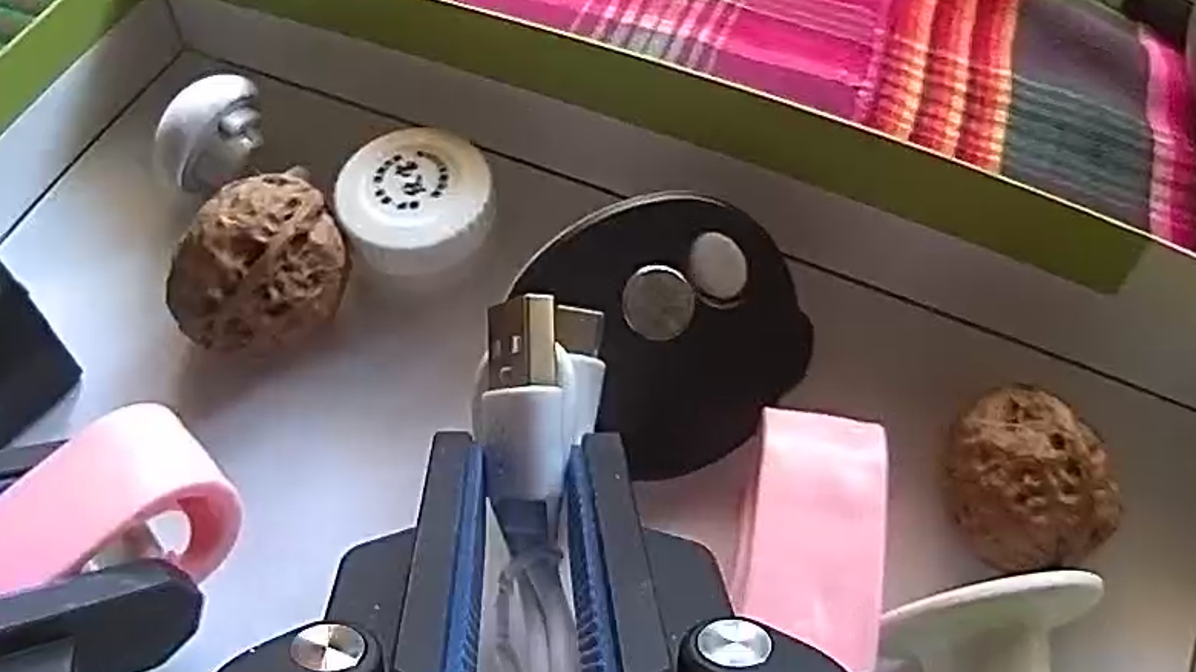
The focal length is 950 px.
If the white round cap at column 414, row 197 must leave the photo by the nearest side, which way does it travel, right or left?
left
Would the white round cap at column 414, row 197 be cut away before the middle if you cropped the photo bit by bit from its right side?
no
